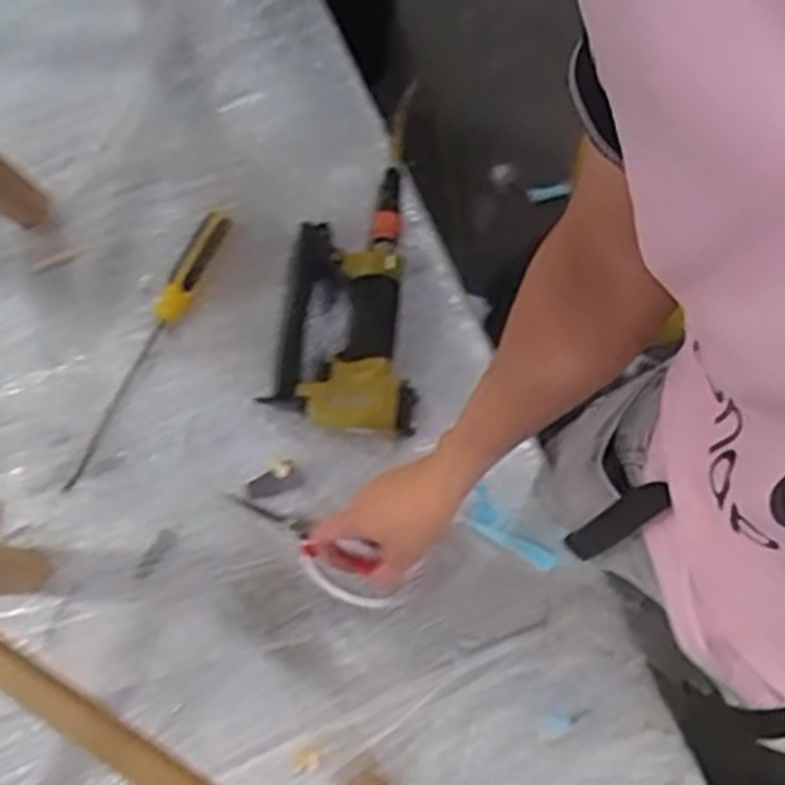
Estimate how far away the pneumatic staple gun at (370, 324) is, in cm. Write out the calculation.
Edge pixels: (389, 166), (372, 433)
True size across the line of sight ≈ 24.8 cm
Size in the image = √((389 - 372)² + (433 - 166)²) = 268 px
Focal length ≈ 880 px
Distance from the camera = focal length × true size / size in the image = 880 × 24.8 / 268 = 81.4 cm
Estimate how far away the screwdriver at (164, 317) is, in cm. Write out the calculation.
Edge pixels: (221, 209), (71, 489)
True size across the line of sight ≈ 29.3 cm
Size in the image = √((221 - 71)² + (489 - 209)²) = 318 px
Distance from the camera = focal length × true size / size in the image = 880 × 29.3 / 318 = 81.1 cm
